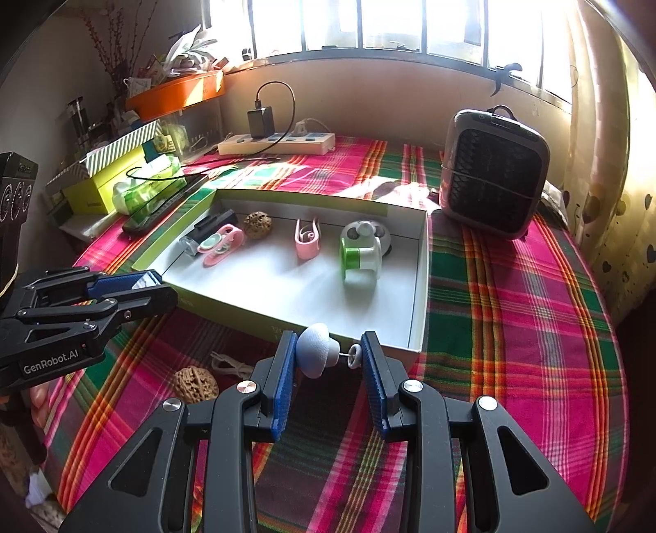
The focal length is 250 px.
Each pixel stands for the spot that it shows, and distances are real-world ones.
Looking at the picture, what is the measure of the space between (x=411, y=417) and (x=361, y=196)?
279 mm

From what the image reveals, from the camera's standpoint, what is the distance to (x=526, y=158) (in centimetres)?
16.5

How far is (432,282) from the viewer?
0.202 meters

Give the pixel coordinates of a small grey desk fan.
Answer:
(493,172)

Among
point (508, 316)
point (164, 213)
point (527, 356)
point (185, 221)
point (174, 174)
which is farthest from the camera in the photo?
point (174, 174)

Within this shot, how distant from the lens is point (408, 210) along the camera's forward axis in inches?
8.69

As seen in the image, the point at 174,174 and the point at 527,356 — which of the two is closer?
the point at 527,356

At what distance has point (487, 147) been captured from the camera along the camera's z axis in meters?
0.185

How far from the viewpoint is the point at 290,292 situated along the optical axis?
7.91 inches

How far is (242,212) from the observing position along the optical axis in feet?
0.928

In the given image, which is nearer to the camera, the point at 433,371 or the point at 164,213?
the point at 433,371

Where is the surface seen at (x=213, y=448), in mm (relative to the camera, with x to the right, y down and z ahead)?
(-29, 45, 50)

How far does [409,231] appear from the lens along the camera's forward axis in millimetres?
234

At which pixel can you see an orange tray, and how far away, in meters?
(178, 92), 0.376 meters

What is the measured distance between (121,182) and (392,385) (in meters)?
0.481

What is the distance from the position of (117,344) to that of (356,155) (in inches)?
17.81

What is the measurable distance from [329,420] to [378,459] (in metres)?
0.038

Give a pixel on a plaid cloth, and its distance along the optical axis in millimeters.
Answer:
(513, 294), 187 millimeters

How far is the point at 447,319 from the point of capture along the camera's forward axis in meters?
0.176

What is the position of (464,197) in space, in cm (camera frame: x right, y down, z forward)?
(14.7, -8.2, 23.1)
